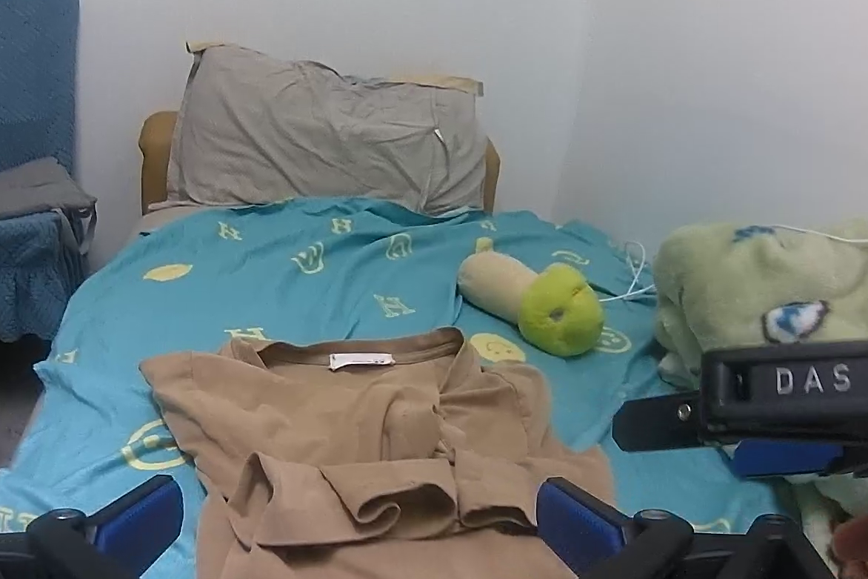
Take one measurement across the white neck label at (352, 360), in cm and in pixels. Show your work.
Real span ≈ 6.0 cm
Endpoints: (327, 362), (392, 357)
Span in pixels = √((392 - 327)² + (362 - 357)²) = 65 px
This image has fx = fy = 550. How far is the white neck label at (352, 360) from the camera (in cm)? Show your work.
Depth = focal length · real span / span in pixels = 550 · 6.0 / 65 = 50.8 cm
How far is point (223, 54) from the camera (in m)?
1.016
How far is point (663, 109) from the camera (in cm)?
104.0
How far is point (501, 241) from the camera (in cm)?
100.7
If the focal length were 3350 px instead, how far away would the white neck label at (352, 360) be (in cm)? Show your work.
Depth = focal length · real span / span in pixels = 3350 · 6.0 / 65 = 309.2 cm
